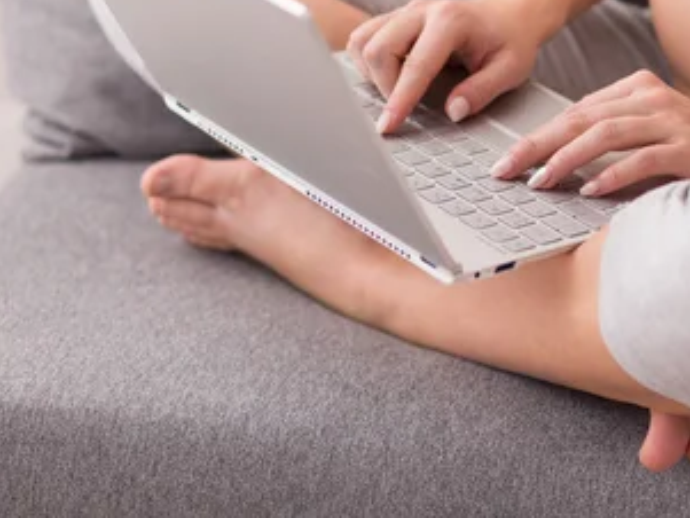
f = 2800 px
Straight-line distance, the laptop keyboard at (482, 193) to the silver laptop at (315, 101): 0.19m.
